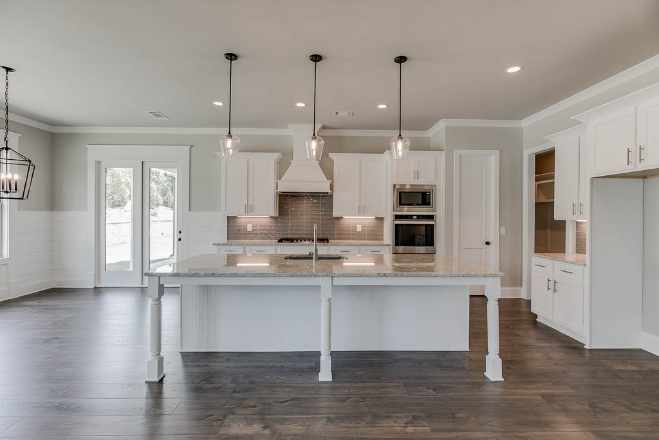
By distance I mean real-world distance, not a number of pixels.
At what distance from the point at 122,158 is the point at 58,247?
1830 mm

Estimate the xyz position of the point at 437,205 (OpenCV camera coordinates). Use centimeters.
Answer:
(164, -21, 515)

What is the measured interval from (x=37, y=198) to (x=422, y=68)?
237 inches

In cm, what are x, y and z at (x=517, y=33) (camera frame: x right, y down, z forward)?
(148, -146, 267)

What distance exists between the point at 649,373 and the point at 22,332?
5723 millimetres

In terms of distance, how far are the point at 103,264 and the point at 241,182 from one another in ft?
9.20

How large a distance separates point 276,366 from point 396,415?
107 centimetres

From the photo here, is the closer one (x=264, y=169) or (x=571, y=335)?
(x=571, y=335)

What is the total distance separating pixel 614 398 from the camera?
89.7 inches

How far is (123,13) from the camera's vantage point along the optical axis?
2.42 m

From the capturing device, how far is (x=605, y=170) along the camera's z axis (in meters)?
3.06

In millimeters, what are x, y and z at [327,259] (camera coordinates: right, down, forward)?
(-15, 384, 3266)

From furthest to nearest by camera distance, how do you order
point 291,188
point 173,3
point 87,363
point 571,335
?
point 291,188, point 571,335, point 87,363, point 173,3

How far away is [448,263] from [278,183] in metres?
2.98

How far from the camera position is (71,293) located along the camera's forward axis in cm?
525

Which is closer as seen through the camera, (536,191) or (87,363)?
(87,363)

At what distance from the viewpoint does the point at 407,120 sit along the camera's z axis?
5.06 meters

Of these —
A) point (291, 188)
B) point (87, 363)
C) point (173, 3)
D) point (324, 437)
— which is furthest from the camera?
point (291, 188)

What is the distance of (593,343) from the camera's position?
10.4ft

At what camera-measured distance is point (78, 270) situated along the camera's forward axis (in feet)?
18.6

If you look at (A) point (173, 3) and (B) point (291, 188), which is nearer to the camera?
(A) point (173, 3)

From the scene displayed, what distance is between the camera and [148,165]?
5691 mm

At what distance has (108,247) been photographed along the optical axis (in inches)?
225
